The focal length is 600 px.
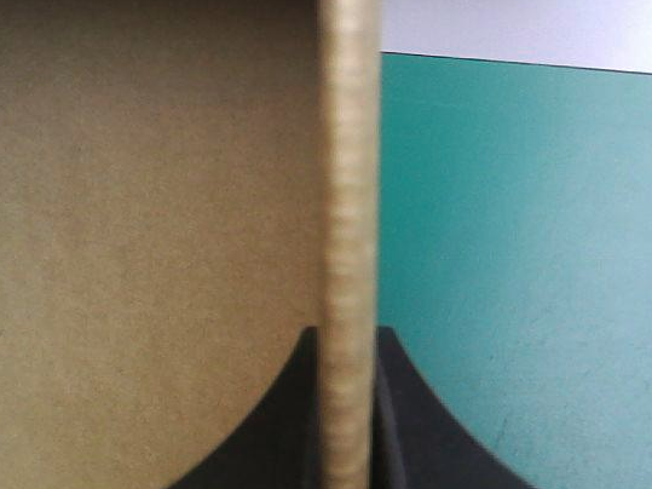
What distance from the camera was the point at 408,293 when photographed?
1.380 ft

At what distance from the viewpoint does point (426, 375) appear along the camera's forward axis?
38.8 centimetres

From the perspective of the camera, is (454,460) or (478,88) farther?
(478,88)

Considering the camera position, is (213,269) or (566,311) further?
(566,311)

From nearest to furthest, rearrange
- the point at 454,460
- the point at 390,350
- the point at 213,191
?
the point at 454,460 → the point at 390,350 → the point at 213,191

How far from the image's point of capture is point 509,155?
1.467 ft

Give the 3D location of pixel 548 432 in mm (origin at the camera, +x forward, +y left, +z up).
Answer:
(349, -128, -108)

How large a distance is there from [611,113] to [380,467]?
1.408 feet

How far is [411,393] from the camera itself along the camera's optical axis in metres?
0.093

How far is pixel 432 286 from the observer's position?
41.7 cm

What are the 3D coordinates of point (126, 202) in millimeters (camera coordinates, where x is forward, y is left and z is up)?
(179, 59, 12)

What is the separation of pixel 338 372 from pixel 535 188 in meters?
0.381

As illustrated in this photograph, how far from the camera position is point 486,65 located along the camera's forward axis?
0.496m

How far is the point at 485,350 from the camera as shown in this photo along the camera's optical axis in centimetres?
38.3

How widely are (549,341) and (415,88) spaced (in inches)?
9.68

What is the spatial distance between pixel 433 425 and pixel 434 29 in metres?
0.517

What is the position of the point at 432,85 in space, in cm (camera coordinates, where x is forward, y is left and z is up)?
(50.5, -9.1, 13.7)

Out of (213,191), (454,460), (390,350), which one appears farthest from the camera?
(213,191)

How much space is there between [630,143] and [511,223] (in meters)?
0.103

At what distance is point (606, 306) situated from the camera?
37.2 centimetres

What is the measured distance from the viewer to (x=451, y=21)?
1.772 feet

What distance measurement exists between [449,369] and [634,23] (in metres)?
0.320

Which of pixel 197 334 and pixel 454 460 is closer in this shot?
pixel 454 460
